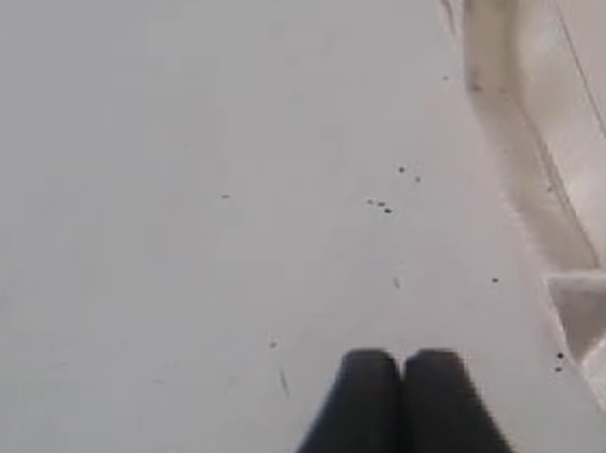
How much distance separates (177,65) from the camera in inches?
15.24

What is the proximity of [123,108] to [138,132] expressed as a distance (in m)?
0.015

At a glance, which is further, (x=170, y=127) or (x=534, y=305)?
(x=170, y=127)

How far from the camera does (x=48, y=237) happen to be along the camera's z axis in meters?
0.331

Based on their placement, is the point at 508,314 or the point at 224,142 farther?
the point at 224,142

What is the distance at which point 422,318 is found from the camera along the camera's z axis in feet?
0.966

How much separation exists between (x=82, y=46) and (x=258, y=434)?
18.9 centimetres

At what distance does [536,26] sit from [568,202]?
0.069m

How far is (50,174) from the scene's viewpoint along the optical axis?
0.351 m

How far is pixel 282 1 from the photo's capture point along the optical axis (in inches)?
16.19

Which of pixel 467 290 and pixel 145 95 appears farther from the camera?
pixel 145 95

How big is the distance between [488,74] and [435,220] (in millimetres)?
49

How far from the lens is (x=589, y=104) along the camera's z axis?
11.57 inches

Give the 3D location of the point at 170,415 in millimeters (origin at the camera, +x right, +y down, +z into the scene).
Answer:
(-34, 48, 281)

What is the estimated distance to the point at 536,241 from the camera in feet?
0.905

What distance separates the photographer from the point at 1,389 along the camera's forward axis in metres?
0.292

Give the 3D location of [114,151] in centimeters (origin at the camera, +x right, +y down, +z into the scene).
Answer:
(-6.2, -2.5, 35.7)

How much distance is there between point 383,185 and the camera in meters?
0.333

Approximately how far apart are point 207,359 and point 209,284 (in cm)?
2.7

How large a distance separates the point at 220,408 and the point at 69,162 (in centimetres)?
11.5

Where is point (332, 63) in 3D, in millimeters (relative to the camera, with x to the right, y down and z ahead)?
(10, -59, 380)
